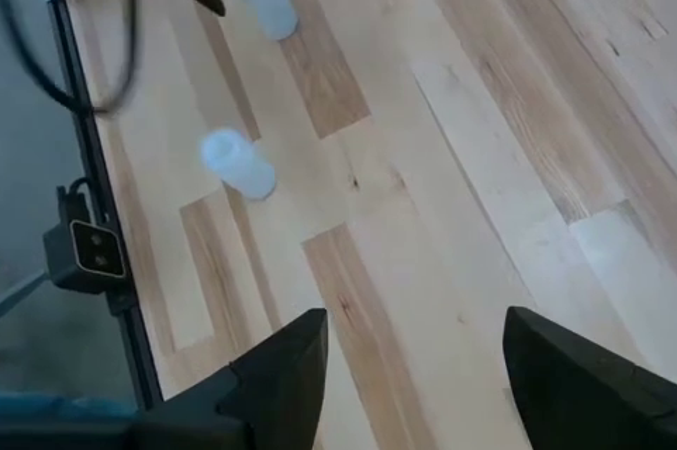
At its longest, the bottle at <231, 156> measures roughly 6.3 cm.
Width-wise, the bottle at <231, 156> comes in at 3.3 cm.
